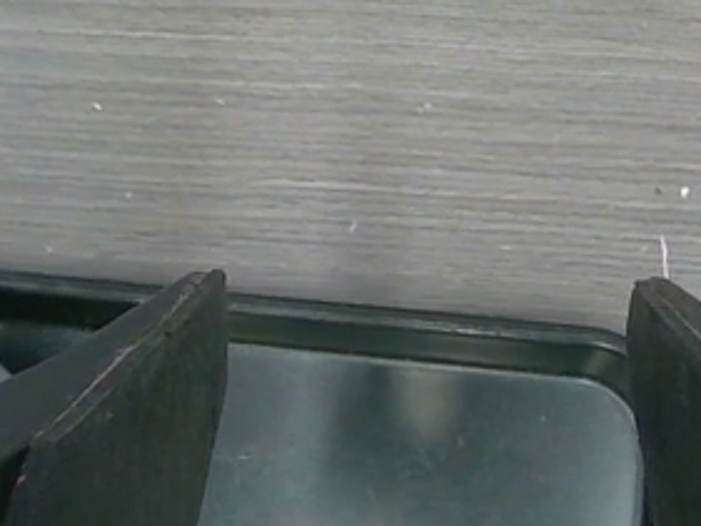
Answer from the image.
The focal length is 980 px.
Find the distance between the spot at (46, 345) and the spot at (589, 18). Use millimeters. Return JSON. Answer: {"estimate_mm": 219}
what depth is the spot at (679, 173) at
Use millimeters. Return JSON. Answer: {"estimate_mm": 324}
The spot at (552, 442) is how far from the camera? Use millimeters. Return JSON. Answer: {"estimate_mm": 317}
